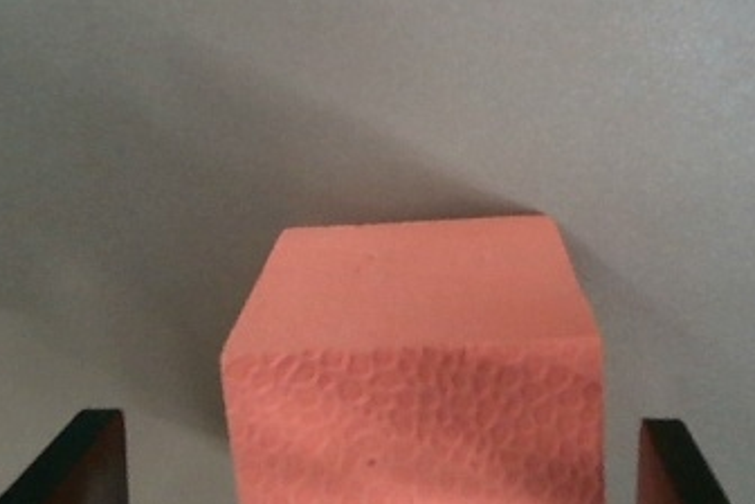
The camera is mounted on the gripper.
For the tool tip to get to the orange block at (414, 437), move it 1 cm right, 2 cm up and 3 cm back.
